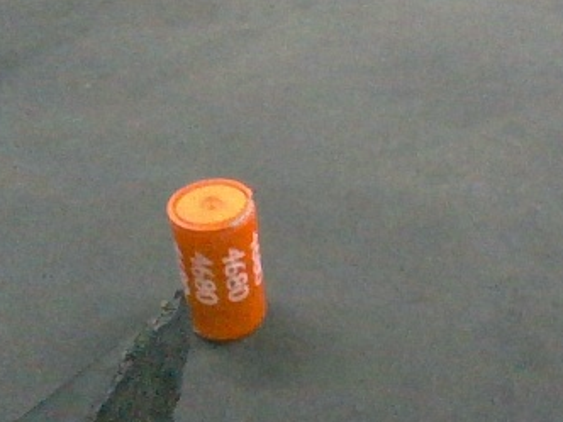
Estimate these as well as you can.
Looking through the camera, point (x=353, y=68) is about 74 cm away.
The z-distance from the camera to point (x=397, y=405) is 35 cm.
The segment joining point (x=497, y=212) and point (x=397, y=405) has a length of 20 cm.
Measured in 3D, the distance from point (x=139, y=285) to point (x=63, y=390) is 36 cm.
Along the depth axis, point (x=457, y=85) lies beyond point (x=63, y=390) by 61 cm.
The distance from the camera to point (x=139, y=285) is 44 cm.
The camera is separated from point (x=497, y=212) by 49 cm.
